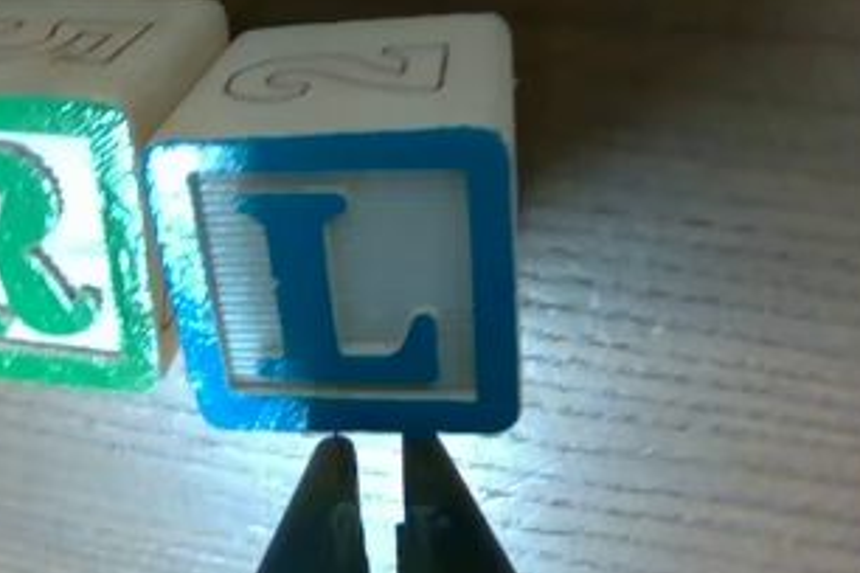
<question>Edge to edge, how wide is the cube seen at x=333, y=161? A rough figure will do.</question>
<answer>3 cm, roughly.</answer>
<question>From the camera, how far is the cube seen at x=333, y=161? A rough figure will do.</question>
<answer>Estimated at 7 cm.</answer>
